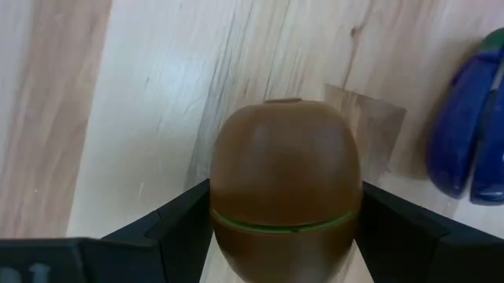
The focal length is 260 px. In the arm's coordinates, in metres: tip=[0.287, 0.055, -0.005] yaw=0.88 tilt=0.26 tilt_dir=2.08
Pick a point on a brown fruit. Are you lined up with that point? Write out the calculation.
Brown fruit: pixel (284, 185)
Spot straight below the gripper: (278, 188)
Error right in the picture ≈ -0.005 m, ignoring height (the point only appears right of the landing spot because of the viewpoint)
Error up in the picture ≈ 0.012 m
Picture right, in the arm's axes = (cos(yaw), sin(yaw)) = (cos(0.88), sin(0.88)) = (0.637, 0.771)
Picture up, in the arm's axes = (-sin(yaw), cos(yaw)) = (-0.771, 0.637)
Move = error right * picture right + error up * picture up = -0.005 * (0.637, 0.771) + 0.012 * (-0.771, 0.637) = (-0.012, 0.004) m
New position = tip + move = (0.287, 0.055) + (-0.012, 0.004) = (0.275, 0.059) m
Distance to move = sqrt((-0.012)^2 + 0.004^2) = 0.013 m
Lined up (within 0.02 m)? 0.013 < 0.02, so yes
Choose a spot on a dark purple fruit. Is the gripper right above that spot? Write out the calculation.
Dark purple fruit: pixel (468, 134)
Spot straight below the gripper: (278, 188)
Error right in the picture ≈ 0.068 m
Error up in the picture ≈ 0.025 m
Picture right, in the arm's axes = (cos(yaw), sin(yaw)) = (cos(0.88), sin(0.88)) = (0.637, 0.771)
Picture up, in the arm's axes = (-sin(yaw), cos(yaw)) = (-0.771, 0.637)
Move = error right * picture right + error up * picture up = 0.068 * (0.637, 0.771) + 0.025 * (-0.771, 0.637) = (0.024, 0.068) m
New position = tip + move = (0.287, 0.055) + (0.024, 0.068) = (0.311, 0.123) m
Distance to move = sqrt(0.024^2 + 0.068^2) = 0.072 m
Lined up (within 0.02 m)? 0.072 >= 0.02, so no
